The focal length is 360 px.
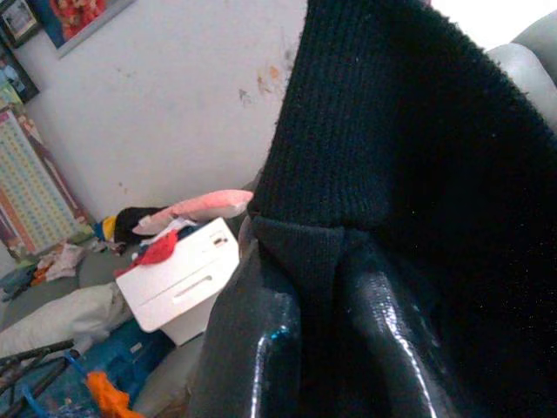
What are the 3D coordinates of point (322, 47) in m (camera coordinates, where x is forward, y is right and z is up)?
(0.065, 0.008, 0.029)

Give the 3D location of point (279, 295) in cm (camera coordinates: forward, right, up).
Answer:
(6.0, 0.0, -1.5)

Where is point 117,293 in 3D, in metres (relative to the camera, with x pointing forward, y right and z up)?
(1.053, -0.490, -0.258)

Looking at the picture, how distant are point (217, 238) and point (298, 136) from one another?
992mm

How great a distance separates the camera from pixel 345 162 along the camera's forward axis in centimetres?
6.8

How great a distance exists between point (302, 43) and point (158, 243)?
102.2 centimetres

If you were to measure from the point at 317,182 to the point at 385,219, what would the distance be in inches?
0.82

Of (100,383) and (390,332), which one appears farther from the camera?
(100,383)

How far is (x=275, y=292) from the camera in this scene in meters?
0.06

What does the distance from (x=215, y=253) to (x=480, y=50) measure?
3.258ft

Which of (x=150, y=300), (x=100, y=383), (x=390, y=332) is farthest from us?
(x=150, y=300)

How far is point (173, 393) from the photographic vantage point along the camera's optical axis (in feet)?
2.75

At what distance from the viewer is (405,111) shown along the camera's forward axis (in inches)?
2.91

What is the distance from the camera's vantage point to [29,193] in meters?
1.58

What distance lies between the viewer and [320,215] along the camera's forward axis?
0.215 feet

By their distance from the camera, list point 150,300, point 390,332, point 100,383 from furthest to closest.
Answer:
1. point 150,300
2. point 100,383
3. point 390,332

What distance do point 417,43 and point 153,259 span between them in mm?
1020

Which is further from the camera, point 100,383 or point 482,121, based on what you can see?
point 100,383

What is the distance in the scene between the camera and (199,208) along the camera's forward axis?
115.3 cm

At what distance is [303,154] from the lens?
65 mm

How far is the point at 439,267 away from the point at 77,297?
3.918ft

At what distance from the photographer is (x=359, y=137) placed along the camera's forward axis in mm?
69

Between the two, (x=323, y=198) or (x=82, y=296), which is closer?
(x=323, y=198)
